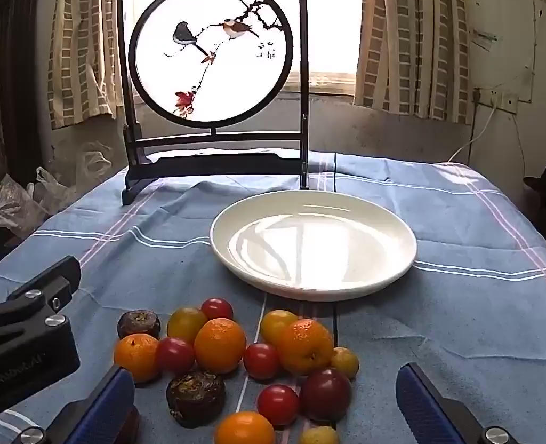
1. Which one is more in the foreground, pixel (377, 151) or pixel (77, 325)?
pixel (77, 325)
2. Which one is more in the foreground, pixel (161, 52) or pixel (300, 382)?
pixel (300, 382)
3. Which one is more in the foreground, pixel (155, 37) or pixel (430, 132)?
pixel (155, 37)
4. Depth reading at pixel (499, 164)? Answer in mm. Just the number.
1126
